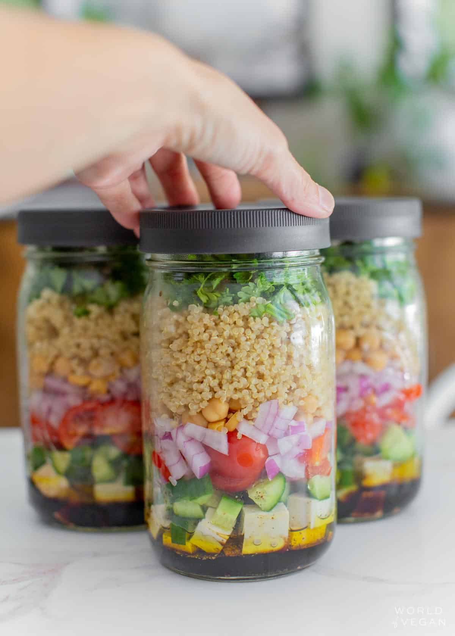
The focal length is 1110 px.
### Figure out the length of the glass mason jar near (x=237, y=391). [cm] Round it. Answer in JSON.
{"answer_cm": 18}

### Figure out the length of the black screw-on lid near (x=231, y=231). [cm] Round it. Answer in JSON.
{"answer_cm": 9}

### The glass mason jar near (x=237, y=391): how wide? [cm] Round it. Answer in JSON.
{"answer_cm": 9}

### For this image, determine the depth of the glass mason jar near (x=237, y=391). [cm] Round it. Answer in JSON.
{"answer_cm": 52}

